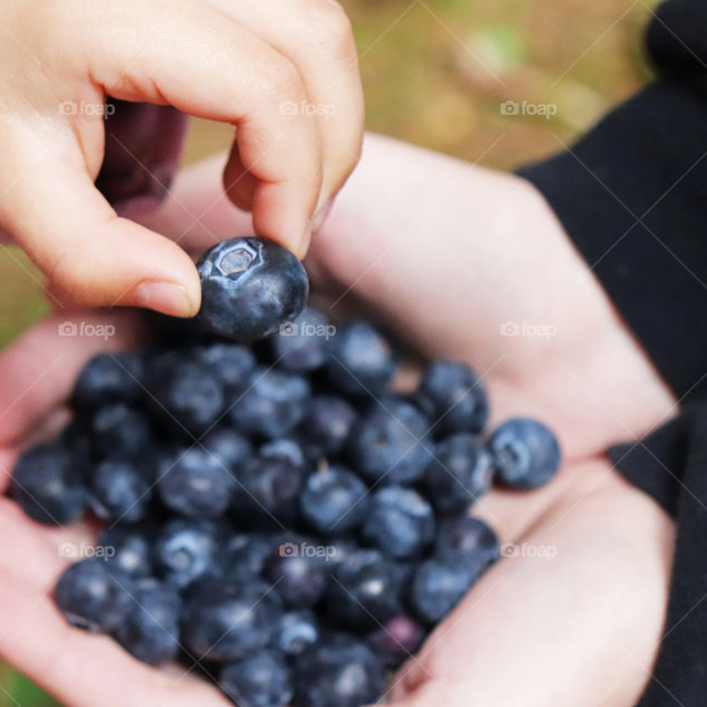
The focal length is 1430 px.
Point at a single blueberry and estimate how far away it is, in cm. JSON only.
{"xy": [250, 287], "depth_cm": 22.3}
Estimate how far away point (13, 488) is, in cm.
28.6
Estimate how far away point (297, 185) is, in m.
0.225
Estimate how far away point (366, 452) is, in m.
0.292
